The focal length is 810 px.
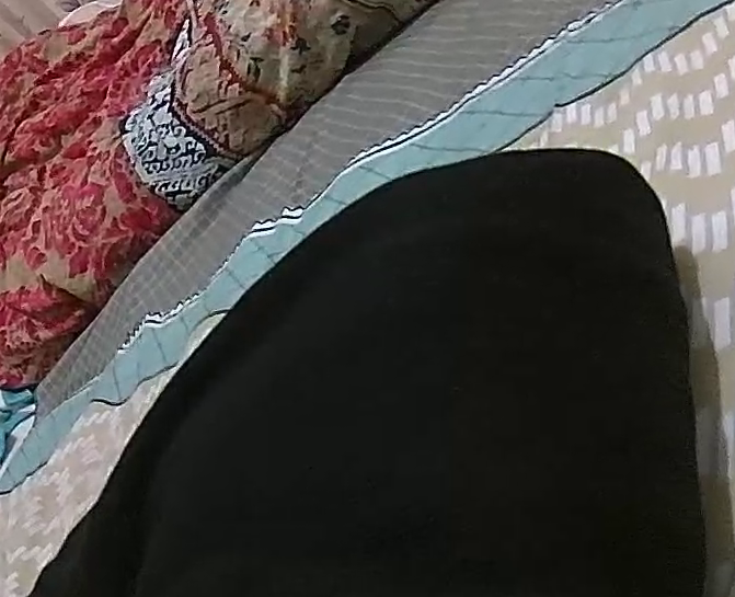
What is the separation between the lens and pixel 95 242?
2.565ft

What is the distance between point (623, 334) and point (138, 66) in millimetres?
970

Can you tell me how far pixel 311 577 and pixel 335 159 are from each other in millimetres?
437

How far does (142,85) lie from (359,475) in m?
0.936

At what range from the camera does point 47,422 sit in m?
0.739

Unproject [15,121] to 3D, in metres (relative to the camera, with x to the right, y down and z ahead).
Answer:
(-0.515, -0.277, 1.111)

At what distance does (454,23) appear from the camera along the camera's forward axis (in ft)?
1.745

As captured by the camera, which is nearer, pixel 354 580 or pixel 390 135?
pixel 354 580

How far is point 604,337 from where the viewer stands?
13.3cm

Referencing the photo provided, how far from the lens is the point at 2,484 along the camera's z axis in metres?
0.742

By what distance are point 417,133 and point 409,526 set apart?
35.8cm

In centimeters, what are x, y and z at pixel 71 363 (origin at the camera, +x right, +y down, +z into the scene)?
(-29.2, 5.6, 76.8)

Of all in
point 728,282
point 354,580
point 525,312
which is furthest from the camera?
point 728,282

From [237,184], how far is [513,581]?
0.621 m

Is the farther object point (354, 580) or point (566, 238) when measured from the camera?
point (566, 238)

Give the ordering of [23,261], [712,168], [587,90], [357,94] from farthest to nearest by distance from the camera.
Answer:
[23,261], [357,94], [587,90], [712,168]

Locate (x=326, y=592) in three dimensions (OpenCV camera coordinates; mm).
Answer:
(-6, 43, 114)

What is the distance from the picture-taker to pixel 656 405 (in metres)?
0.125

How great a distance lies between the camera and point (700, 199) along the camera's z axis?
213 mm

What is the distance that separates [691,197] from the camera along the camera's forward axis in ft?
0.713

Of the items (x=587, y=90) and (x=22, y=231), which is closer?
(x=587, y=90)

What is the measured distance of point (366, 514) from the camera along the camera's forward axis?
12.1 cm

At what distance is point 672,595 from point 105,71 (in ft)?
3.650
